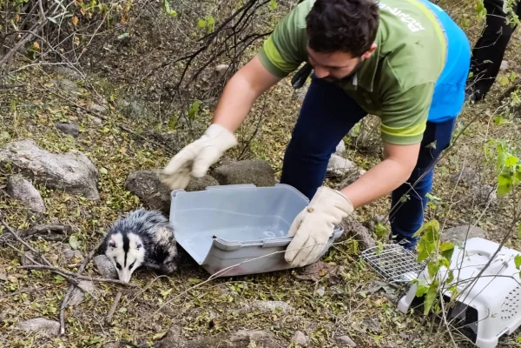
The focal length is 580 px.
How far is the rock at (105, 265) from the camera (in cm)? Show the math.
Endpoints: (100, 254), (111, 279)
Real span: about 11.5 cm
Span in the image = sqrt((111 - 100)^2 + (279 - 254)^2) = 27 px
Distance from the camera = focal length * real span / span in the image = 580 * 11.5 / 27 = 247.0 cm
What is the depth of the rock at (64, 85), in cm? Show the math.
Endpoints: (53, 79), (77, 90)
Real span: about 17.5 cm
Span in the image = sqrt((77 - 53)^2 + (90 - 79)^2) = 26 px
Distance from the camera = focal length * real span / span in the image = 580 * 17.5 / 26 = 390.4 cm
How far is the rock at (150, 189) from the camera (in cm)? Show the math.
Endpoints: (124, 188), (168, 188)
Real span: about 23.0 cm
Span in the image = 168 - 124 = 44 px
Distance from the camera = focal length * real span / span in the image = 580 * 23.0 / 44 = 303.2 cm
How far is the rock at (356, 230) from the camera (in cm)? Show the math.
Endpoints: (344, 220), (371, 247)
Real span: about 20.8 cm
Span in the image = sqrt((371 - 344)^2 + (247 - 220)^2) = 38 px
Distance from the camera = focal length * real span / span in the image = 580 * 20.8 / 38 = 317.5 cm
